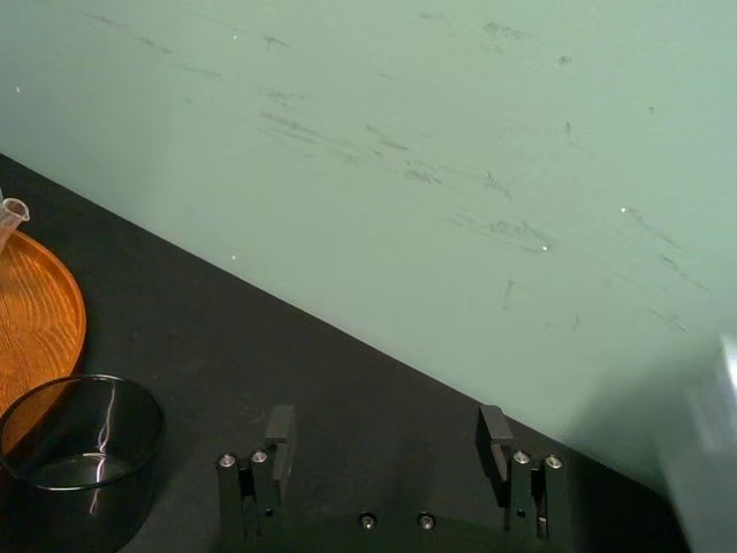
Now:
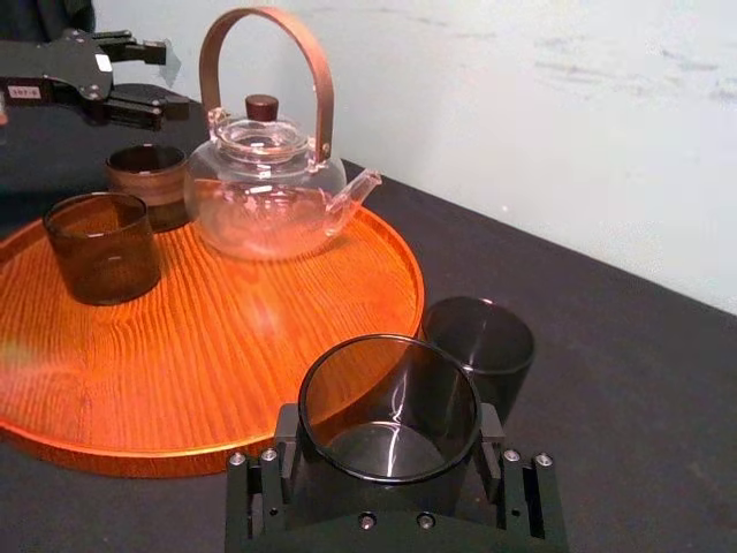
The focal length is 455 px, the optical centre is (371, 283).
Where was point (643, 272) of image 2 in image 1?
[358, 331]
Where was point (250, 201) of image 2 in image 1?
out of view
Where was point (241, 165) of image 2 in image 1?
out of view
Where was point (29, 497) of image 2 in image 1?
out of view
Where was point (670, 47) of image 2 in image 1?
[373, 123]
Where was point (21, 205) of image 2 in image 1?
out of view
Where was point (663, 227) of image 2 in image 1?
[373, 289]
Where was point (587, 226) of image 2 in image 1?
[310, 283]
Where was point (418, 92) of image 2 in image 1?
[141, 119]
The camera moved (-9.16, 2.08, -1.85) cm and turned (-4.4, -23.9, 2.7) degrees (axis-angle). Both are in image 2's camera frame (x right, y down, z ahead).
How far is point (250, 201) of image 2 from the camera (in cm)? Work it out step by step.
Same point in image 1: out of view, so can't triangulate
Depth: about 35.7 cm
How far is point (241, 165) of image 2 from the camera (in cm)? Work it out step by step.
Same point in image 1: out of view, so can't triangulate
Depth: about 35.9 cm
